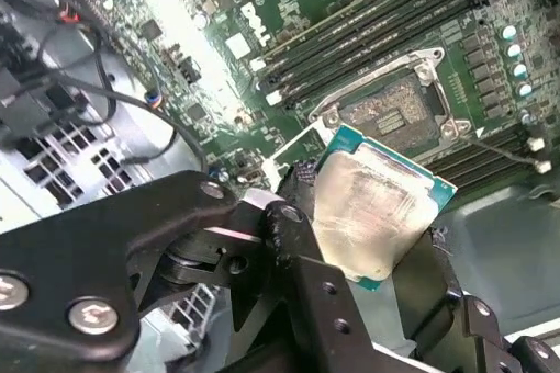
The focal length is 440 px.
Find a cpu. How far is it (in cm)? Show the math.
Position in the image: (376, 208)
Endpoints: (314, 181), (415, 239)
Span in pixels = √((415 − 314)² + (239 − 181)²) = 116 px
True span ≈ 4.1 cm
Depth = focal length × true span ÷ span in pixels = 440 × 4.1 ÷ 116 = 15.6 cm
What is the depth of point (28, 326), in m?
0.054
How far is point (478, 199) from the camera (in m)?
0.351
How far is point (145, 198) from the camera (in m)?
0.089
